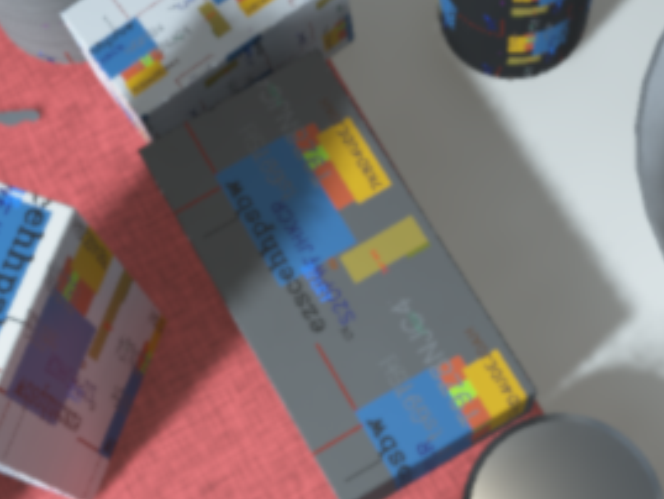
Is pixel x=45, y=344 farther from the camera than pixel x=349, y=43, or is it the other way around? Pixel x=349, y=43 is more distant.
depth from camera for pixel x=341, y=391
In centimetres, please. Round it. The depth is 59 cm.
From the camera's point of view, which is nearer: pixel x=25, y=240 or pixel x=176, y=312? It's pixel x=25, y=240.
